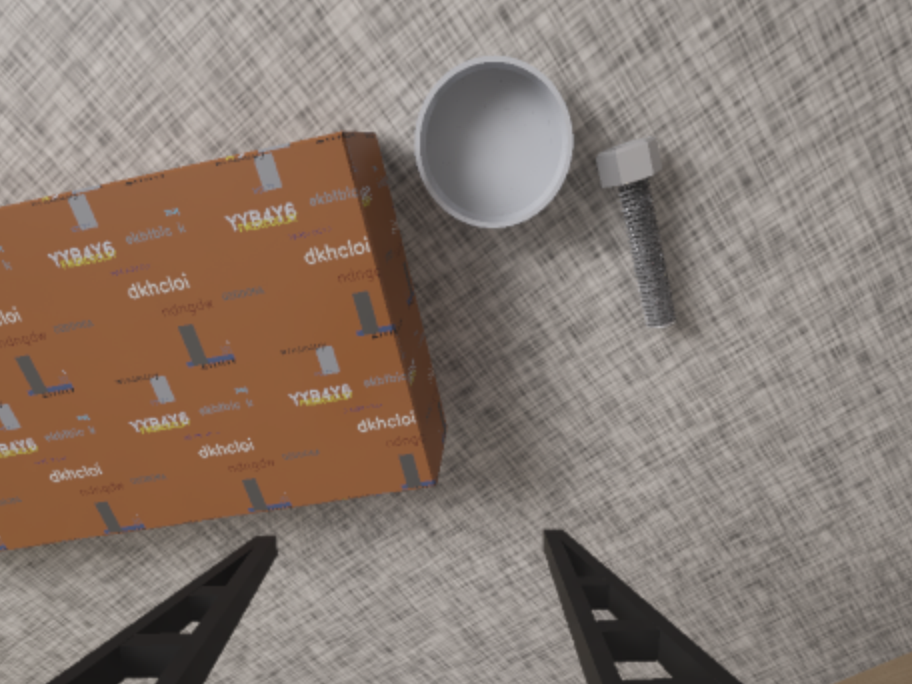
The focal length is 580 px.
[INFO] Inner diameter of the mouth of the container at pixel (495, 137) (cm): 4.1
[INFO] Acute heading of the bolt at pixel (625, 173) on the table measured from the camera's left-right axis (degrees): 71
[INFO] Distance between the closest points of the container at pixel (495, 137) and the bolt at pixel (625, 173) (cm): 0.8
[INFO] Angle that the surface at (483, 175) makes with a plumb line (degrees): 90
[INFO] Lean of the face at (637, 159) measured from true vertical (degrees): 89
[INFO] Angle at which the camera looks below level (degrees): 71
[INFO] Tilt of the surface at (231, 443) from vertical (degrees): 90
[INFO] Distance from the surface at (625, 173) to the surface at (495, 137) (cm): 4.0
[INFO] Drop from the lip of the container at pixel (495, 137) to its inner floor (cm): 1.4
